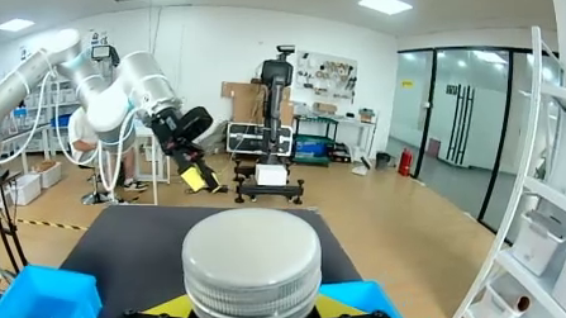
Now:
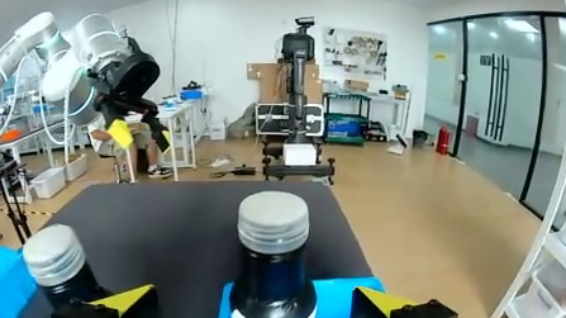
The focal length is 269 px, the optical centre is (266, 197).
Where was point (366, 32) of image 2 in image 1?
[338, 57]
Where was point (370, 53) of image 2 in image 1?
[340, 78]
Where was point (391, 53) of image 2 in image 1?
[361, 78]
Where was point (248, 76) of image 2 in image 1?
[222, 94]
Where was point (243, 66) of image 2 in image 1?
[218, 84]
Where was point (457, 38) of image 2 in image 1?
[426, 67]
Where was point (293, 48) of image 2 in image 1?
[272, 74]
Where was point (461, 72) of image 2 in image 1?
[427, 100]
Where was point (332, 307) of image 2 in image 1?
[346, 300]
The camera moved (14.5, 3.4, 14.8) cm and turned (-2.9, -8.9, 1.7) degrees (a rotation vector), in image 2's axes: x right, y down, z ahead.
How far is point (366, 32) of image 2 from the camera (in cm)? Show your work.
Same point in image 1: (338, 57)
Lens distortion: too large to triangulate
Depth ~ 354.8 cm
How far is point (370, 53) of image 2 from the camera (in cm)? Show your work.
Same point in image 1: (340, 78)
Lens distortion: too large to triangulate
Depth ~ 371.6 cm
